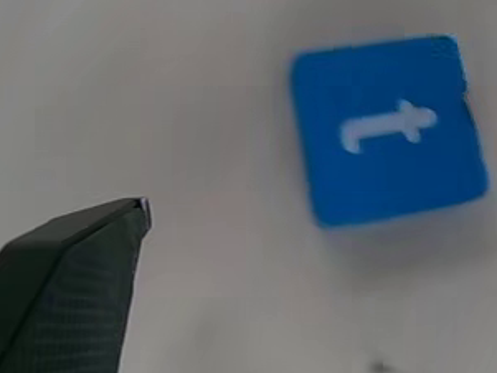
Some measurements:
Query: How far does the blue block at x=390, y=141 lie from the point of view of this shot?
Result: That's 123 mm.
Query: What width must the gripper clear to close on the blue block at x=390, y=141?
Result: Around 33 mm across.
